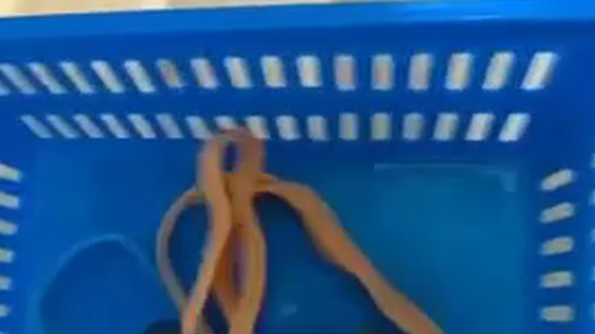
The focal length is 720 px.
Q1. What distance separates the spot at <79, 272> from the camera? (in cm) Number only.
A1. 17.7

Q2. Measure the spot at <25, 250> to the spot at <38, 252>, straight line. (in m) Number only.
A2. 0.003

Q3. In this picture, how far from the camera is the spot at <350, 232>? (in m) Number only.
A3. 0.175

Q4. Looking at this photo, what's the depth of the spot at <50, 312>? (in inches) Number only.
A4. 6.9

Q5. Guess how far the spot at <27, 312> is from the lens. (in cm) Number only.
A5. 17.4

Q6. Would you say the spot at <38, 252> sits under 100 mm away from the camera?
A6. no

